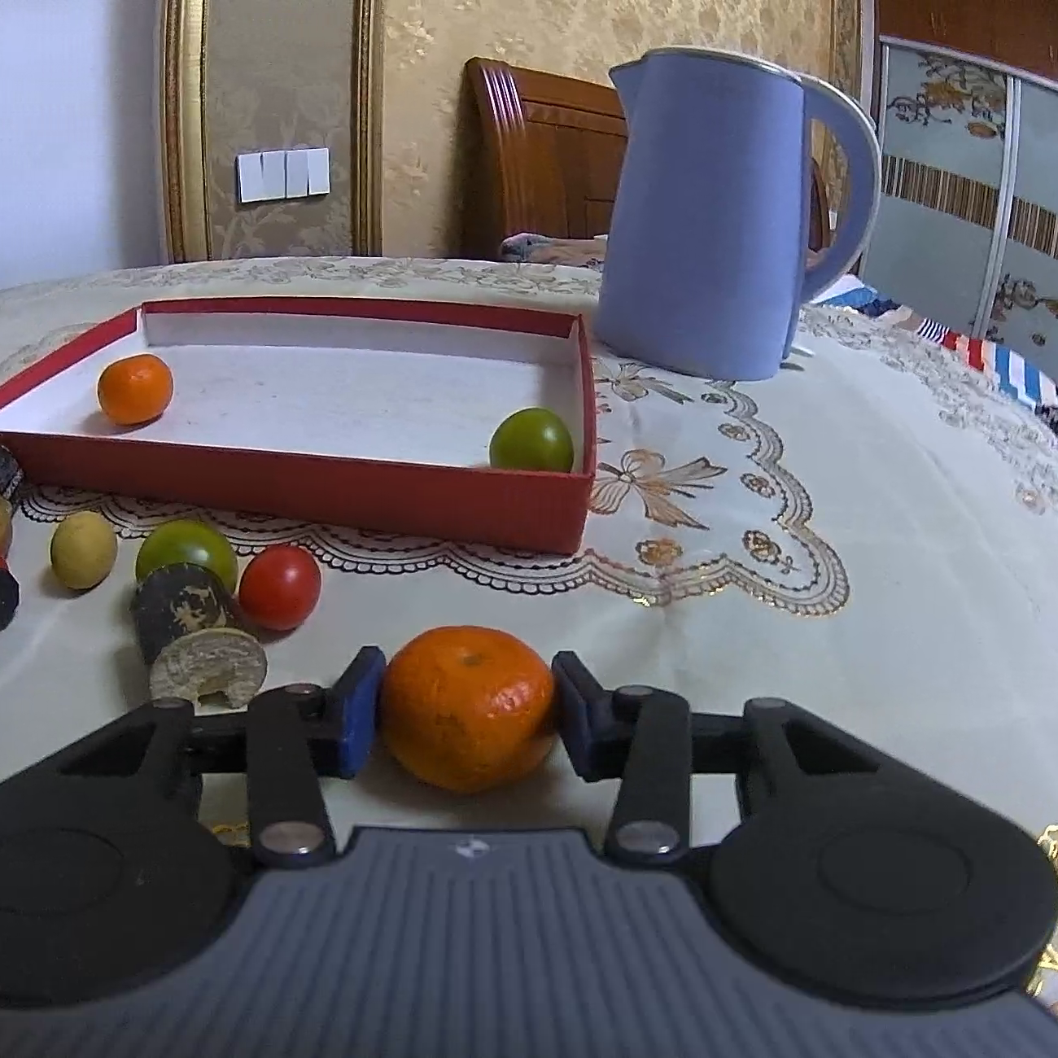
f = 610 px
If a plate must go to the right of both the matte blue kettle seen at (706, 284) and the red tomato seen at (281, 582) in the image, which one must it go beside, the matte blue kettle seen at (706, 284) or the red tomato seen at (281, 582)? Format: JSON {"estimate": "the matte blue kettle"}
If a hook dragged the red tomato seen at (281, 582) horizontally until it lined up with the picture's centre, would it move right or left? Format: JSON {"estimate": "right"}
In a horizontally flipped copy of this photo, is the orange seen at (466, 714) to the left or right of the green fruit seen at (177, 541)? Format: JSON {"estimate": "left"}
If the green fruit seen at (177, 541) is ranked as less distant from the camera than the matte blue kettle seen at (706, 284), is that ranking wrong or correct? Format: JSON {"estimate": "correct"}
If the red tomato seen at (281, 582) is ranked as less distant from the camera than the matte blue kettle seen at (706, 284), is that ranking wrong or correct? Format: JSON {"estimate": "correct"}
To separate the matte blue kettle seen at (706, 284) from the orange seen at (466, 714) by inserting the gripper between them, on which side of the matte blue kettle seen at (706, 284) does it enter in the image, left or right? Format: JSON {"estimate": "left"}
